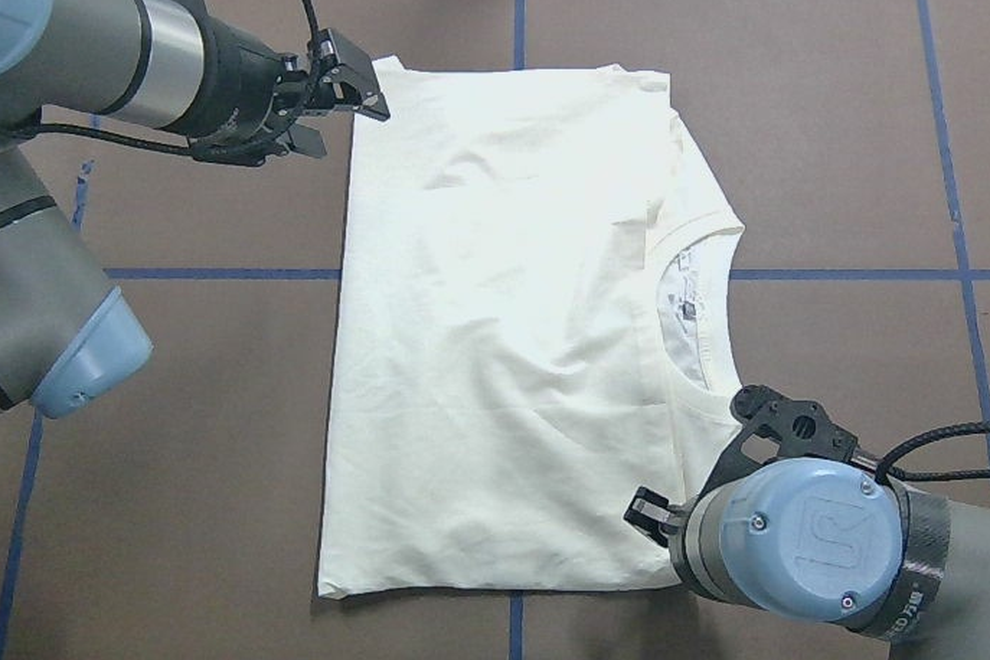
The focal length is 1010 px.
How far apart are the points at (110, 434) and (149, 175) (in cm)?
25.5
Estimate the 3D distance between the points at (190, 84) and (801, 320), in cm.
54.0
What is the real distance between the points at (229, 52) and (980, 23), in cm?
75.3
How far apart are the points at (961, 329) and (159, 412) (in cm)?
69.8
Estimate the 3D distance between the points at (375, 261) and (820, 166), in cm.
42.1
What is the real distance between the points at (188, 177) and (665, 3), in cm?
49.5
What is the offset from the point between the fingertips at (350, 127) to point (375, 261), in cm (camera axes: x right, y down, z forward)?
-0.1, 8.6, 11.9
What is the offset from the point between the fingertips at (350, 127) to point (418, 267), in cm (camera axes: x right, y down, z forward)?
3.7, 9.2, 11.3
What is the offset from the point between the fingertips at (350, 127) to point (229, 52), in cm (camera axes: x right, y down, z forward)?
-4.3, -0.4, -15.5
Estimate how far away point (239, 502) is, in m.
0.823
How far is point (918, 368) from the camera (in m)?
0.871
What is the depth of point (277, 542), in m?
0.813
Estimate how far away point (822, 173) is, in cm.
93.8
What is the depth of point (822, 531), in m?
0.466
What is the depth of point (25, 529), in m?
0.817
